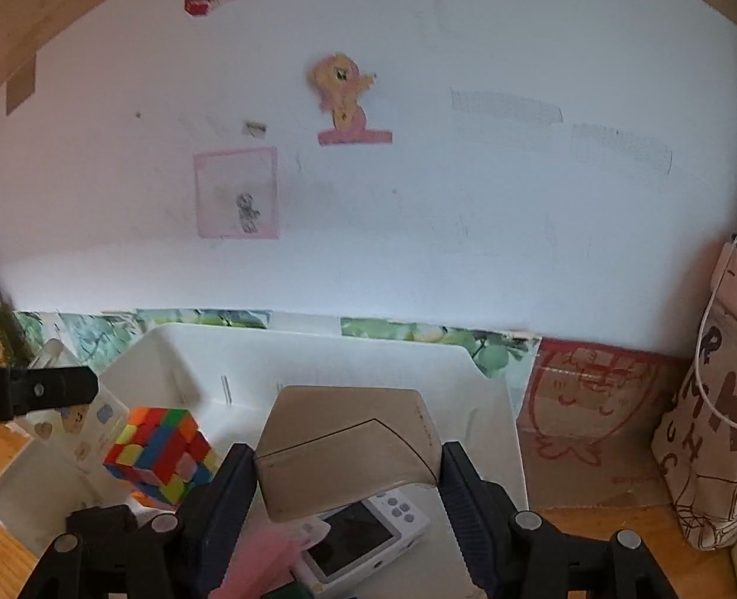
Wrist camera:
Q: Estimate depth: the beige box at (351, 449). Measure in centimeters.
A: 10.5cm
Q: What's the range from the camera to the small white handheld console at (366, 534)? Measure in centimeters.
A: 18.6cm
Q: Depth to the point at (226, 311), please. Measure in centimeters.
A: 29.9cm
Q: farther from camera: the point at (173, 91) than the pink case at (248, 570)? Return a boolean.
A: true
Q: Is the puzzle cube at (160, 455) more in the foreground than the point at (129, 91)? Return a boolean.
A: true
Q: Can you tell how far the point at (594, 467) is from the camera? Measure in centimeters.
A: 25.1cm
